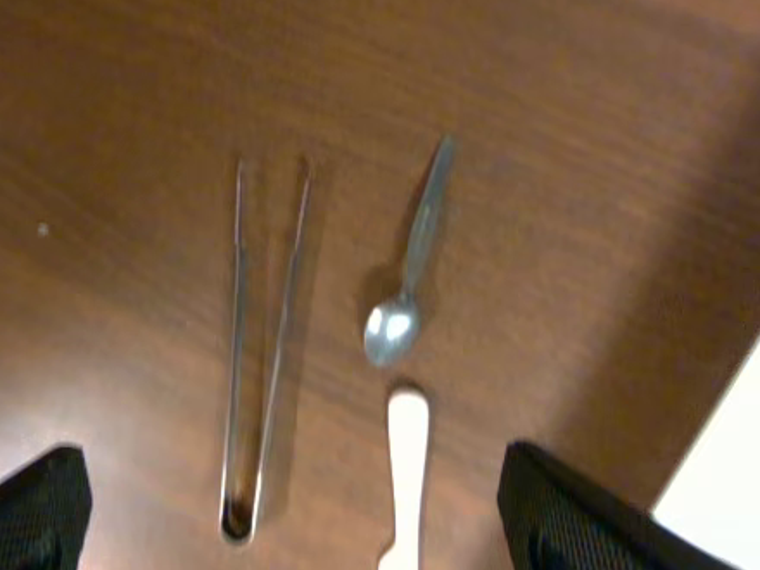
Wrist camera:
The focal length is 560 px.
In a mirror-image copy of this photo, is the spoon seen at [391, 334] to the left or right of the thin metal utensil seen at [237, 515]? -> left
If a robot asked for the item further left, in the camera's view, chose wrongly, which did it take, the spoon seen at [391, 334] or the thin metal utensil seen at [237, 515]? -> the spoon
